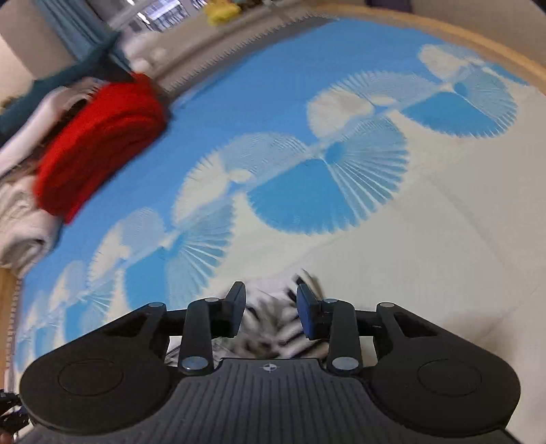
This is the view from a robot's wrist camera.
please estimate depth for pixel <347, 205>
Use inches.

about 12.5 inches

please estimate depth for pixel <363, 279>
Use inches.

about 10.2 inches

please estimate depth for pixel <271, 19>
Use inches.

about 36.3 inches

